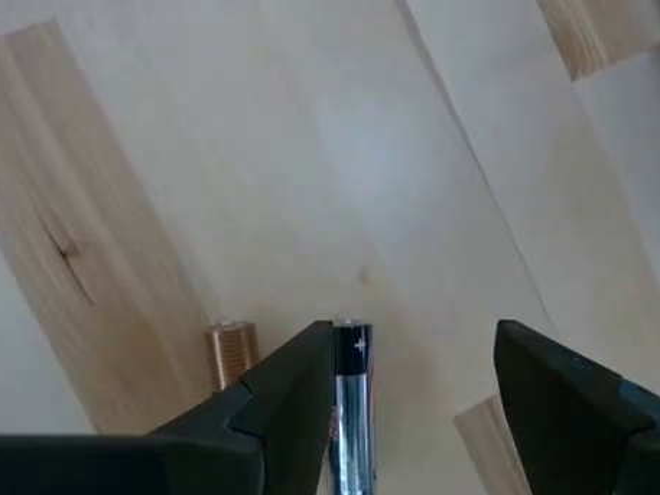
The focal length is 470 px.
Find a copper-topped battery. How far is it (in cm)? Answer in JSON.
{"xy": [233, 334], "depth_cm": 12.6}
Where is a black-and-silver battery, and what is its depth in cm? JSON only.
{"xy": [351, 452], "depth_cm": 12.4}
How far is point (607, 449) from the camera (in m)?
0.063
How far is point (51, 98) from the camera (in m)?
0.122
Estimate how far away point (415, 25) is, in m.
0.144
